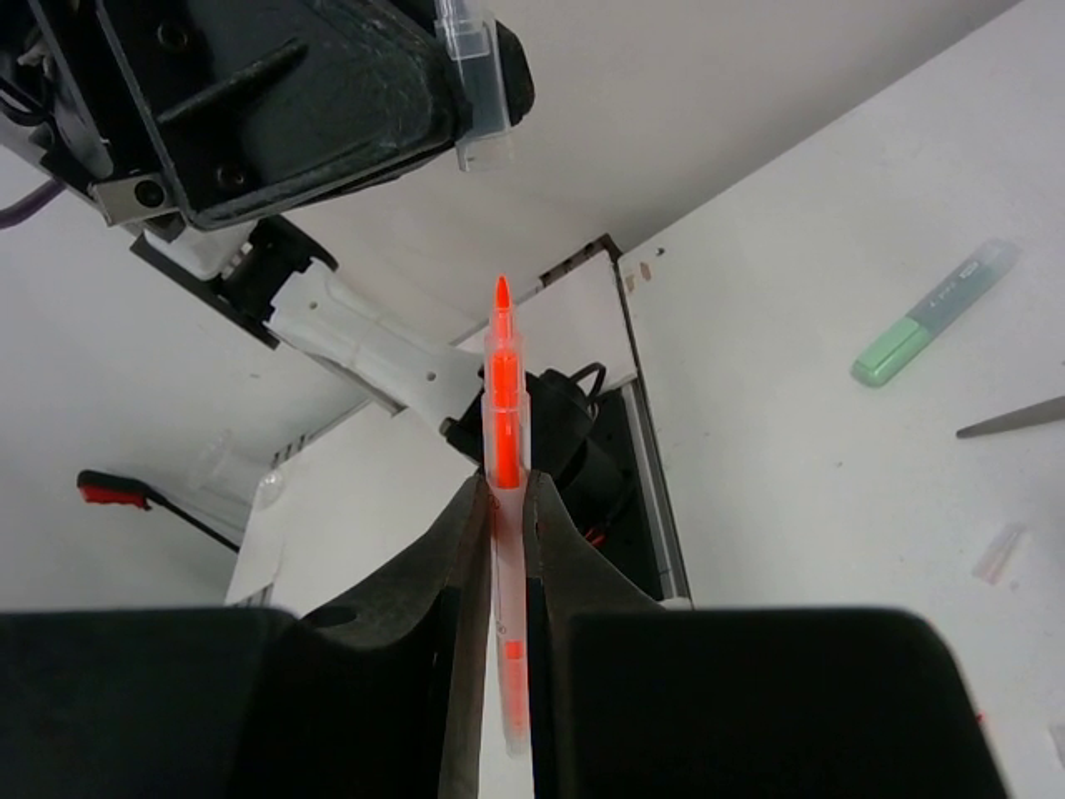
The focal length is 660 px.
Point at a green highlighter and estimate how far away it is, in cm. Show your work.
Location: (967, 283)
Edges: (859, 380), (1011, 243)
Size in the image = sqrt((1011 - 859)^2 + (380 - 243)^2) = 205 px
True size: about 12.3 cm
Distance = focal length * true size / size in the image = 660 * 12.3 / 205 = 39.6 cm
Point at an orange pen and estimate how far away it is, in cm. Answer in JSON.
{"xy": [505, 406], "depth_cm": 13.3}
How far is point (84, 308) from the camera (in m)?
0.766
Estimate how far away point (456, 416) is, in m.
0.430
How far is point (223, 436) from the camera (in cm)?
86.7
